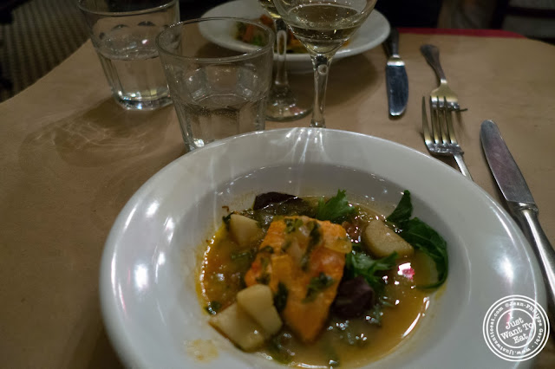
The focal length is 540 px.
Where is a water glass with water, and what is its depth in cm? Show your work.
Position in the image: (217, 76)
Endpoints: (213, 19), (220, 137)
Apparent size = sqrt((220 - 213)^2 + (137 - 19)^2) = 118 px
Real size ≈ 8.5 cm
Distance = focal length * real size / apparent size = 540 * 8.5 / 118 = 38.9 cm
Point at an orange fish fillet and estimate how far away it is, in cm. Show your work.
Position in the image: (299, 268)
Endpoints: (297, 216), (307, 341)
Apparent size = sqrt((307 - 297)^2 + (341 - 216)^2) = 125 px
Real size ≈ 6.3 cm
Distance = focal length * real size / apparent size = 540 * 6.3 / 125 = 27.2 cm
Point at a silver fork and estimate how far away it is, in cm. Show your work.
Position in the image: (442, 134)
Endpoints: (423, 96), (470, 179)
Apparent size = sqrt((470 - 423)^2 + (179 - 96)^2) = 95 px
Real size ≈ 7.2 cm
Distance = focal length * real size / apparent size = 540 * 7.2 / 95 = 40.9 cm
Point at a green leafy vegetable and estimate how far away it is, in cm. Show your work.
Position in the image: (421, 237)
Endpoints: (399, 201), (447, 277)
Apparent size = sqrt((447 - 399)^2 + (277 - 201)^2) = 90 px
Real size ≈ 5.1 cm
Distance = focal length * real size / apparent size = 540 * 5.1 / 90 = 30.6 cm
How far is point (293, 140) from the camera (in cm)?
35.0
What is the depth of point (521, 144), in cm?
41.0
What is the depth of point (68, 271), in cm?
30.9
